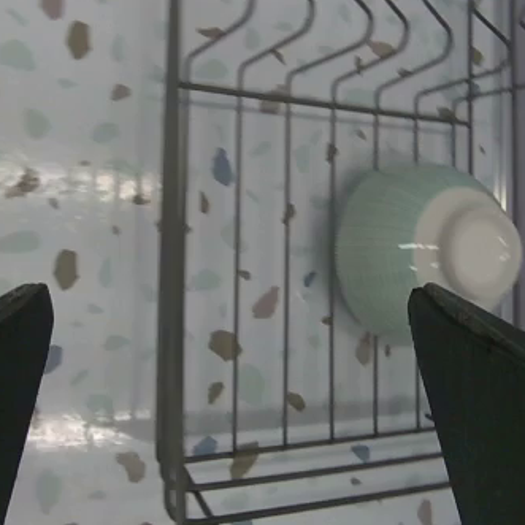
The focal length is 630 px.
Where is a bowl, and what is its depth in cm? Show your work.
Pixel: (419, 226)
Opposite edges: (338, 280), (501, 211)
Span in pixels = sqrt((501 - 338)^2 + (280 - 211)^2) = 177 px
Actual span: about 9.4 cm
Distance from the camera = focal length * actual span / span in pixels = 630 * 9.4 / 177 = 33.5 cm
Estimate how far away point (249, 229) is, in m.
0.360
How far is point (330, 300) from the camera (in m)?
0.379
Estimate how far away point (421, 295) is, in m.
0.140
